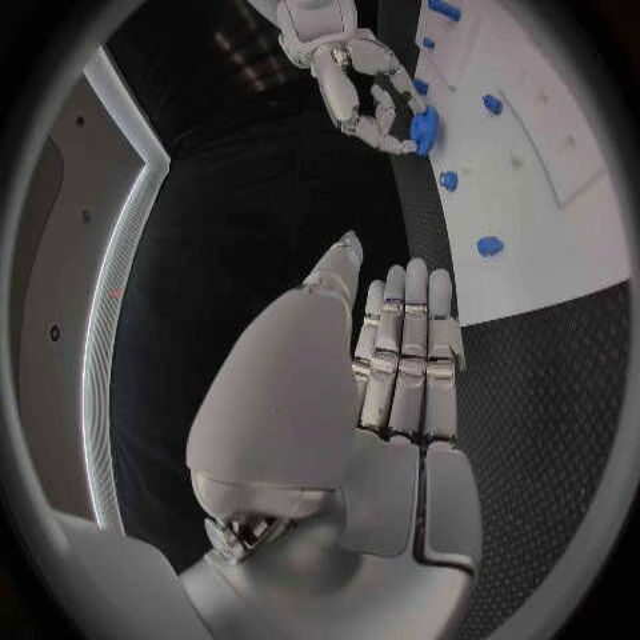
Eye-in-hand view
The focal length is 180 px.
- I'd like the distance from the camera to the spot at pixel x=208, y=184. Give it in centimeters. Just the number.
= 105.1
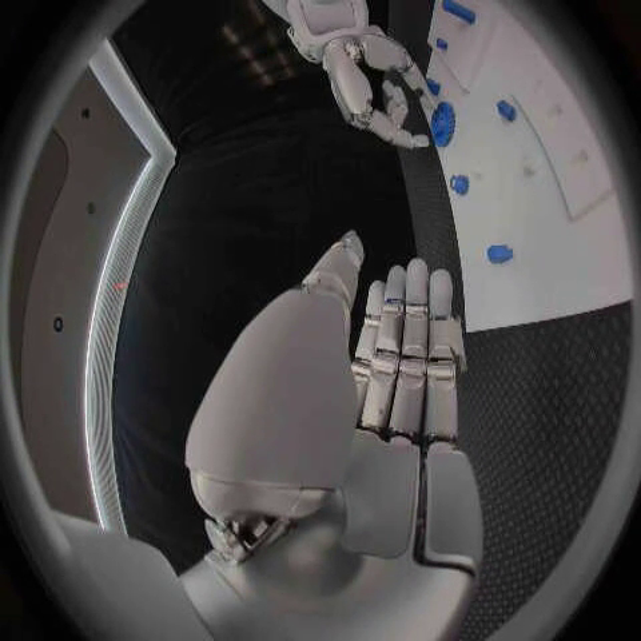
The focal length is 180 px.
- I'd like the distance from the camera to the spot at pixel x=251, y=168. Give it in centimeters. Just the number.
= 98.3
